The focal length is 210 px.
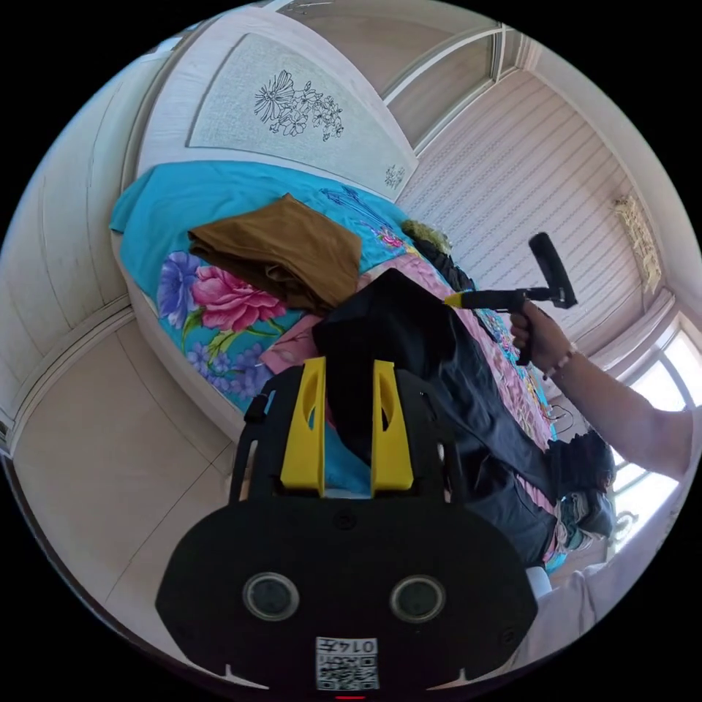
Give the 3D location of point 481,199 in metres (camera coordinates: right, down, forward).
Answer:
(1.249, -1.538, 1.408)

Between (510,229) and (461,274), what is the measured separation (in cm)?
106.6

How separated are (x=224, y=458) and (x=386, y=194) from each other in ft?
6.886

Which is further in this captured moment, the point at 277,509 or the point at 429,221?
the point at 429,221

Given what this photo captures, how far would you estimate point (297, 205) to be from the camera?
1.296 ft

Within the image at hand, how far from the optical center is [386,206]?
1336 mm

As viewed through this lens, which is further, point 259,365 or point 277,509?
point 259,365

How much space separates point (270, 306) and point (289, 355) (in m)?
0.075

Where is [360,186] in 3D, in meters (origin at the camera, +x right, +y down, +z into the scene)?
(0.048, -1.115, 1.066)

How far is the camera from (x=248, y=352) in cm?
23.3

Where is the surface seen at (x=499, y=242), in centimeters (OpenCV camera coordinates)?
(147.3, -115.9, 157.3)

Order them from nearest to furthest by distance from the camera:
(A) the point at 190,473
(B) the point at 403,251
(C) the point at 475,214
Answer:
(A) the point at 190,473 < (B) the point at 403,251 < (C) the point at 475,214

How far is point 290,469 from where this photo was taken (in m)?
0.063

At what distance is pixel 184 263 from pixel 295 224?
8.56 inches

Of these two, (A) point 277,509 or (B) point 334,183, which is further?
(B) point 334,183

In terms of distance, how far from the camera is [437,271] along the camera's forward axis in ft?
3.168

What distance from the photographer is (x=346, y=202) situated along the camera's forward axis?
31.78 inches

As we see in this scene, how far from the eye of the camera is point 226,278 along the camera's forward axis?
0.239 meters

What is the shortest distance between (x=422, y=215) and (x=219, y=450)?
8.069 ft

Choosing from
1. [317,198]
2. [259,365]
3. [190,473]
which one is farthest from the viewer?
[317,198]

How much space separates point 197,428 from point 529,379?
206.4cm

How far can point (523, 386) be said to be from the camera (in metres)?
0.947

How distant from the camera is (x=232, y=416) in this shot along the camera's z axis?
0.249 meters
